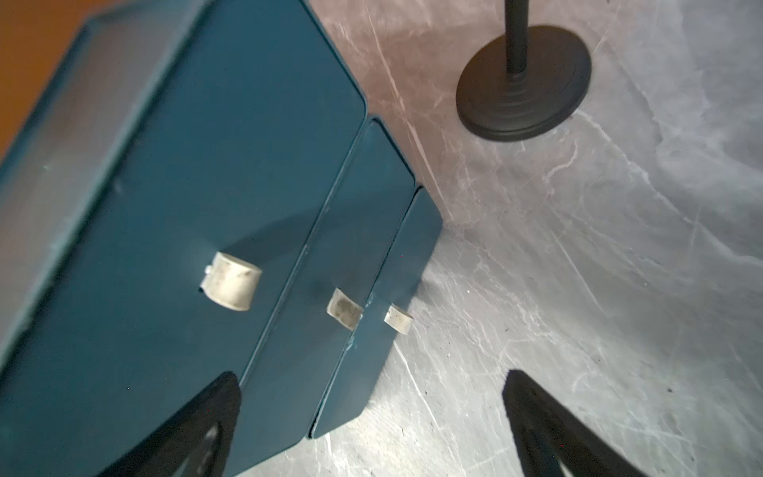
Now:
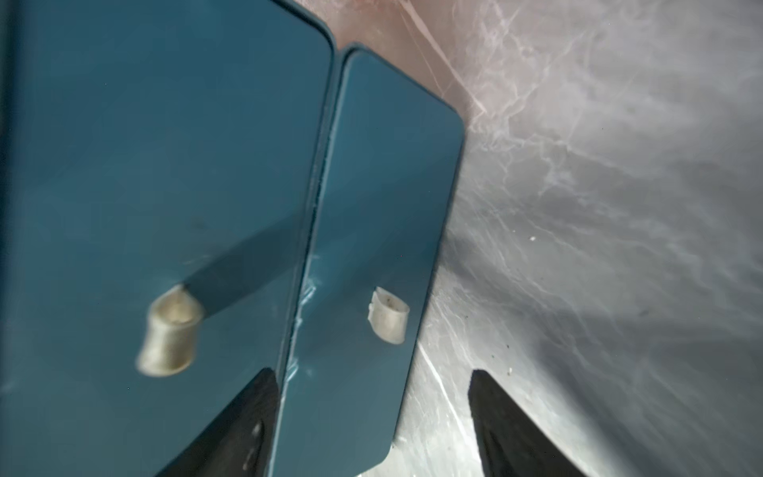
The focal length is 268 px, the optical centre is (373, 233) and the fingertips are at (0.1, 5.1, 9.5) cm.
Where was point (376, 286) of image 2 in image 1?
[390, 302]
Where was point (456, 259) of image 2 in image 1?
[426, 294]
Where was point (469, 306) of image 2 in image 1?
[430, 320]
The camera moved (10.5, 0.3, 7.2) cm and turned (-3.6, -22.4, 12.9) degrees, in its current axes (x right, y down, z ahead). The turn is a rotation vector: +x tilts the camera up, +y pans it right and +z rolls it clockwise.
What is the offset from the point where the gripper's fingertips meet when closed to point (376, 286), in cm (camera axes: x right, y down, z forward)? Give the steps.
Same point in image 1: (390, 302)
Lens distortion: small
Corrected for the turn = (390, 302) rotated by (3.6, 22.4, -12.9) degrees = (517, 273)
Disparity in x = 517 − 376 = 141 px
Pixels from centre = 517 − 373 = 144 px
Depth = (focal length × move right − pixels from centre × move ahead) ÷ disparity = (268 × 10.5 − 144 × 7.2) ÷ 141 = (2814 − 1036.8) ÷ 141 = 1777.2 ÷ 141 = 12.6 cm
Right of the camera ≈ 0.2 cm
Down from the camera ≈ 2.3 cm
Offset = (right, down, depth) − fingertips = (0.2, 2.3, 12.6) − (0.1, 5.1, 9.5) = (0.1, -2.8, 3.1) cm
Would closing now pinch that exact spot? no
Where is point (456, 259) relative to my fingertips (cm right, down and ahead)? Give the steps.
Same point in image 1: (426, 294)
Lens distortion: small
Corrected for the turn = (426, 294) rotated by (3.6, 22.4, -12.9) degrees = (562, 257)
Disparity in x = 562 − 456 = 106 px
Pixels from centre = 562 − 373 = 189 px
Depth = (focal length × move right − pixels from centre × move ahead) ÷ disparity = (268 × 10.5 − 189 × 7.2) ÷ 106 = (2814 − 1360.8) ÷ 106 = 1453.2 ÷ 106 = 13.7 cm
Right of the camera = (x − centre x) × depth ÷ focal length = (456 − 373) × 13.7 ÷ 268 = 4.2 cm
Down from the camera = (y − centre y) × depth ÷ focal length = (259 − 233) × 13.7 ÷ 268 = 1.3 cm
Offset = (right, down, depth) − fingertips = (4.2, 1.3, 13.7) − (0.1, 5.1, 9.5) = (4.1, -3.8, 4.2) cm
Would closing now pinch that exact spot? no
